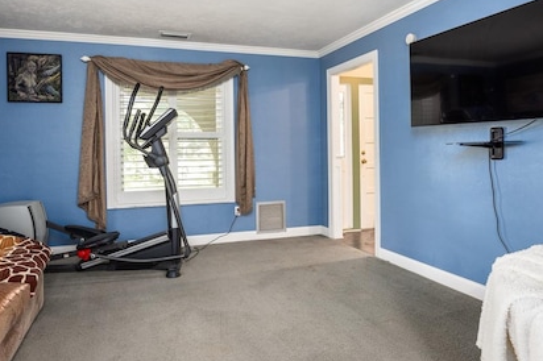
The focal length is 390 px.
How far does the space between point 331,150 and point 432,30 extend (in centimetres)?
193

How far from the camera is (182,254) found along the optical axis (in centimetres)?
357

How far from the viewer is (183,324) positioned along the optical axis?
8.24 feet

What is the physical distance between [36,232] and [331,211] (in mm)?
3179

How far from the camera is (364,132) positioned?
5332 millimetres

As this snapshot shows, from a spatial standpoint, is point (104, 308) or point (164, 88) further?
point (164, 88)

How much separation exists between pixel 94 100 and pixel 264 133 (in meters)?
1.97

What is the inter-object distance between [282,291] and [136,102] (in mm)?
2588

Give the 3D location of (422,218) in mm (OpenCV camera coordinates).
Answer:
(1293, 312, 3455)

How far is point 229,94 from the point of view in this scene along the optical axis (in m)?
4.54

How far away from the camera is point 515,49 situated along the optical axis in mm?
2380

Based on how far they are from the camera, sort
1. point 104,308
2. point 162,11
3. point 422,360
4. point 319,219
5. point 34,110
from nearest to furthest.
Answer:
point 422,360 < point 104,308 < point 162,11 < point 34,110 < point 319,219

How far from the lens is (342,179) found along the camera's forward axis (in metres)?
5.13

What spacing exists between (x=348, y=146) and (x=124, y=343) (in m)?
3.70

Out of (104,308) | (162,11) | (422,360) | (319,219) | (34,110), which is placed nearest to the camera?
(422,360)

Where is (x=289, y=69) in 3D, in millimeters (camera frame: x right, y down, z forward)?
(217, -1416, 4812)

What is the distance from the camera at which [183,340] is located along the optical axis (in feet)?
7.59

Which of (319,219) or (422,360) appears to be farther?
(319,219)

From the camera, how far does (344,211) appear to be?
536cm

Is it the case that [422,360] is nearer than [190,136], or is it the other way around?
[422,360]

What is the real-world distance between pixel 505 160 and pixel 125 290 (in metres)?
2.94

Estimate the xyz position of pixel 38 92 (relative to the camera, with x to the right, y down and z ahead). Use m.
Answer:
(-2.43, -0.92, 3.85)

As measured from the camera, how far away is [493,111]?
2570 mm
